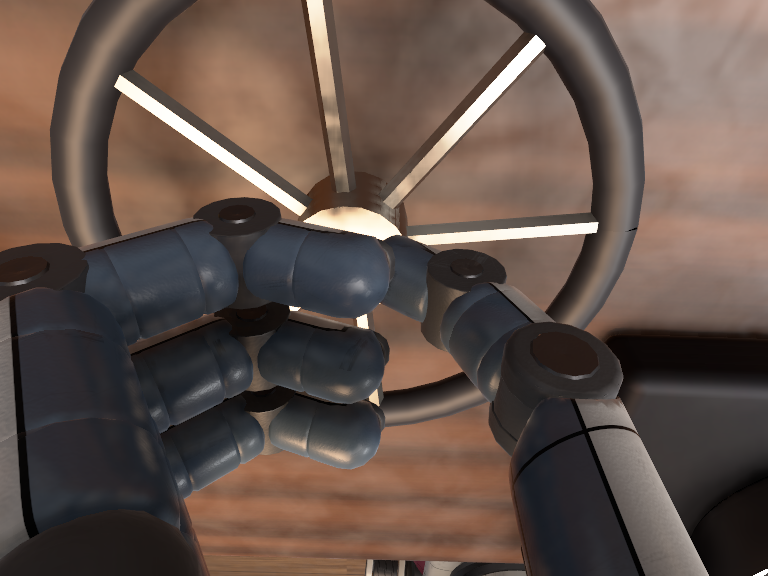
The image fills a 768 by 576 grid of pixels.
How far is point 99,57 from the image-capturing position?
0.128m

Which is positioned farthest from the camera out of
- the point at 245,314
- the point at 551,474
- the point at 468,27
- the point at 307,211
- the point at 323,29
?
the point at 468,27

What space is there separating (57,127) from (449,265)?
120 mm

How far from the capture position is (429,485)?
34.3 centimetres

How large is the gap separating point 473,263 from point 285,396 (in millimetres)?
56

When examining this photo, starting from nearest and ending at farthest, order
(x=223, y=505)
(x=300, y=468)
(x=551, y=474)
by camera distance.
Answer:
1. (x=551, y=474)
2. (x=300, y=468)
3. (x=223, y=505)

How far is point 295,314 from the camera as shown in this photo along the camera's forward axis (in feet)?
0.342

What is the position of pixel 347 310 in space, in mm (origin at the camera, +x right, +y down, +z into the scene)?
(-6, 4, 84)

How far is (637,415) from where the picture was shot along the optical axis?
237 mm

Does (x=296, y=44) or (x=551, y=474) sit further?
(x=296, y=44)

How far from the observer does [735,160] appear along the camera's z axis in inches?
7.95

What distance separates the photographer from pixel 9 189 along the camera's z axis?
21.2 centimetres

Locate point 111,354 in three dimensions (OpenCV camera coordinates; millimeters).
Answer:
(-35, 9, 62)

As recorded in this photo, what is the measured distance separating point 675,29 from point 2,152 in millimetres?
271

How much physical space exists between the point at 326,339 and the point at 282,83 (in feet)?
0.423

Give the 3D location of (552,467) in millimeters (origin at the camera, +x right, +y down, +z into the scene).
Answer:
(26, 28, 74)

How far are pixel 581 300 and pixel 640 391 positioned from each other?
0.086 meters

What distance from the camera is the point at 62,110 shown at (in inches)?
5.37

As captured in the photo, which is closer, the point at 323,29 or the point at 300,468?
the point at 323,29

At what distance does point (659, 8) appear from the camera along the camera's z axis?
17.0 cm

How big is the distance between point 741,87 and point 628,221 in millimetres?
87

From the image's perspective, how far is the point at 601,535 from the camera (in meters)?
0.063

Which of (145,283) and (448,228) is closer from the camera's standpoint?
(145,283)
